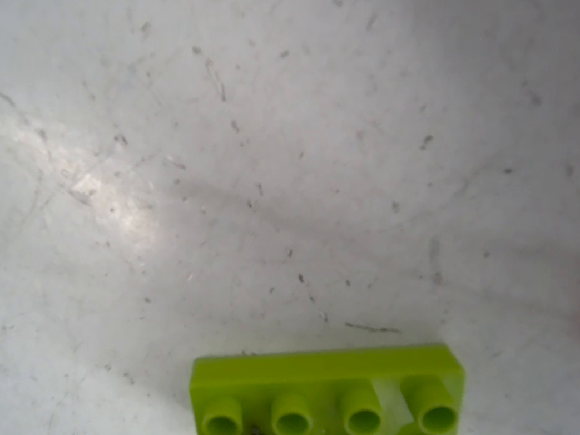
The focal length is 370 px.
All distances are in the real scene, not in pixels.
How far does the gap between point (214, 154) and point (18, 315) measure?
63mm

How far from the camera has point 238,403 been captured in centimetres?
8.7

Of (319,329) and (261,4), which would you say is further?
(319,329)

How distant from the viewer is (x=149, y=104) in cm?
7.3

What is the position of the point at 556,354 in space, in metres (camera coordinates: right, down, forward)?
(0.064, 0.032, 0.099)

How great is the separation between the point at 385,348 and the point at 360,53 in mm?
63

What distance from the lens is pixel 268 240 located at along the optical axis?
0.08 m

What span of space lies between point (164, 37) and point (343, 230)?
0.05 metres

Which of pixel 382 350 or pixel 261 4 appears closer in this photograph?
pixel 261 4

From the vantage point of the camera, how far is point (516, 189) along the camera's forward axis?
0.09m

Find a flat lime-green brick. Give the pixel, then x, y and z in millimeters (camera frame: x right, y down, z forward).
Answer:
(350,404), at (13, 40, 86)

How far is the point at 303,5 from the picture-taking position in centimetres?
7.1

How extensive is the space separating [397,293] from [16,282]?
0.09 m

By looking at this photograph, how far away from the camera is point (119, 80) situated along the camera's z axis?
7.1cm

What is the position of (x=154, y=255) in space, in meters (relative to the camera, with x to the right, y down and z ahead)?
(-0.032, 0.008, 0.083)

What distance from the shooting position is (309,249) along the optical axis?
0.09 meters

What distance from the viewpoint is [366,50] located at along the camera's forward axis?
0.244ft
